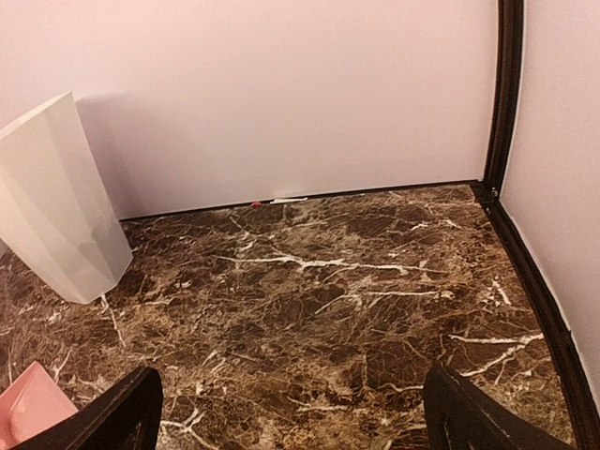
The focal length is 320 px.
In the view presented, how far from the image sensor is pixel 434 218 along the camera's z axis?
0.445m

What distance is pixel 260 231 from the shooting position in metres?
0.499

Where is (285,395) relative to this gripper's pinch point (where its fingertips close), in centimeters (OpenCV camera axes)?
(-0.6, 11.9, 20.1)

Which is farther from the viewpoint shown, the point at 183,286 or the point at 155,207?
the point at 155,207

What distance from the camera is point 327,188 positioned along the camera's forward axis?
1.843 feet

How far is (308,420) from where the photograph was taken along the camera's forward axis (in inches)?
10.64

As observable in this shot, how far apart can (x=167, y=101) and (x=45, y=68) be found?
0.862ft

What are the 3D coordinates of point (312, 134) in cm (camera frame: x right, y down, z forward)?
(3.4, -14.5, 49.8)

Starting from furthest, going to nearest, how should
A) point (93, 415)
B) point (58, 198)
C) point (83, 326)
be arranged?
point (83, 326)
point (58, 198)
point (93, 415)

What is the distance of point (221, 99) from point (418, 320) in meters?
0.413

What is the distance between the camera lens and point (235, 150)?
0.523 meters

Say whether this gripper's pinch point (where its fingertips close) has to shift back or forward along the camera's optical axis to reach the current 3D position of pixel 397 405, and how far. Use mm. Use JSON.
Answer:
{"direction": "forward", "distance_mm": 170}

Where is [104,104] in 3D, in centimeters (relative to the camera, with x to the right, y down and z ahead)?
(-32.4, -21.0, 46.7)

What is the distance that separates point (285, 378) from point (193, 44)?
45.7cm

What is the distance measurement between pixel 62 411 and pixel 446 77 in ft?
2.367

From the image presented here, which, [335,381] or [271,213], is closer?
[335,381]

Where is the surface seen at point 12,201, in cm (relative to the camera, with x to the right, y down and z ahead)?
(-34.1, -3.0, 29.0)

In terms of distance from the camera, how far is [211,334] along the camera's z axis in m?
0.367

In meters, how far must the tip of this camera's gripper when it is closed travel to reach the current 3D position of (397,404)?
0.231

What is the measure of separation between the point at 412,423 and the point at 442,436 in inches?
8.56

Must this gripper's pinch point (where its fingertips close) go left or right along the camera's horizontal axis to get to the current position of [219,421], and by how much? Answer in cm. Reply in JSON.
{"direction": "left", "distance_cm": 7.3}

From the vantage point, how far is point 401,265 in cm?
39.4

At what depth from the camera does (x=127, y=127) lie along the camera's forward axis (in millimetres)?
496

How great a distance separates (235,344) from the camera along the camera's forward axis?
35.2cm

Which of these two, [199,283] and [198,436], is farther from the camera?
[199,283]

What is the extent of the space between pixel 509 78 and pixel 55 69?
29.66 inches

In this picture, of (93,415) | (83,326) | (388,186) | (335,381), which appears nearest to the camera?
(93,415)
